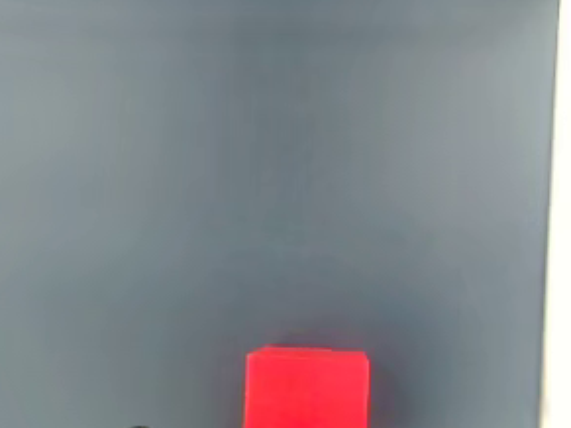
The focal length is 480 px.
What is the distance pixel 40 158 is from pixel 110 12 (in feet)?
0.205

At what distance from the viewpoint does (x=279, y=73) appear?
0.197 m

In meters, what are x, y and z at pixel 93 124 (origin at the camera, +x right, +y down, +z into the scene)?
(-0.073, -0.032, 0.200)

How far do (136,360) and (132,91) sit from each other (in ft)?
0.339

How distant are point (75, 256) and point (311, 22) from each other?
4.98 inches

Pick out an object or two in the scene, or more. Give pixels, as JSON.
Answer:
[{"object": "red cube", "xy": [307, 415]}]

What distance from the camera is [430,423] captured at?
165mm

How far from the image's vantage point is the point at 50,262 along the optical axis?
0.191m

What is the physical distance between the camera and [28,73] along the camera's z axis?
0.678 ft

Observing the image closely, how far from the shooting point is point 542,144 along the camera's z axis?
0.182 metres

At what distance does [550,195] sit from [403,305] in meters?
0.068

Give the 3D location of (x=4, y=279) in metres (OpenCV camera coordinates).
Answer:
(-0.108, 0.027, 0.192)

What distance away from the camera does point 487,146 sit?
18.3cm

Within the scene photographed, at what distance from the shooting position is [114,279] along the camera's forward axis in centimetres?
18.8

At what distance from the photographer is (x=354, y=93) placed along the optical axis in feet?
0.631
